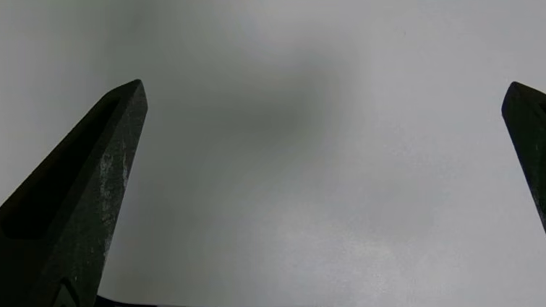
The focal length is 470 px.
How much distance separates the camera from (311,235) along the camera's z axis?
25.8 centimetres

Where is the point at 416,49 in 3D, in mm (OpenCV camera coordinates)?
(80, -58, 256)

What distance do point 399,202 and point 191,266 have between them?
118 millimetres

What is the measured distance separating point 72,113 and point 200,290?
11.8 cm

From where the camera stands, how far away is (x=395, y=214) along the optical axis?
25.8 cm

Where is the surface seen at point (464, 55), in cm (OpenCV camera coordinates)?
(10.7, -5.5, 25.6)

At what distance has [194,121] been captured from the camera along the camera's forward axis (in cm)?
25.6

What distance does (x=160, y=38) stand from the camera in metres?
0.254

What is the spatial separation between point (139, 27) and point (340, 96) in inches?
4.57

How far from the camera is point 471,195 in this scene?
0.846 feet

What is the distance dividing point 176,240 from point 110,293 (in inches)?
1.78

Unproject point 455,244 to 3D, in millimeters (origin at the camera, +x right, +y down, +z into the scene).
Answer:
(100, 50, 258)

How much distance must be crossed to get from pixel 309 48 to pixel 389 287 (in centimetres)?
13.7

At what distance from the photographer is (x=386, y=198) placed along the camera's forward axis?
0.257 m

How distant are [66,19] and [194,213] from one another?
0.127 meters

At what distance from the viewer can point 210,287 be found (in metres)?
0.258

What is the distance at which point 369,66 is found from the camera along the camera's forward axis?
0.839 feet

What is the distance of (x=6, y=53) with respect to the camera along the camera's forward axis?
0.832ft
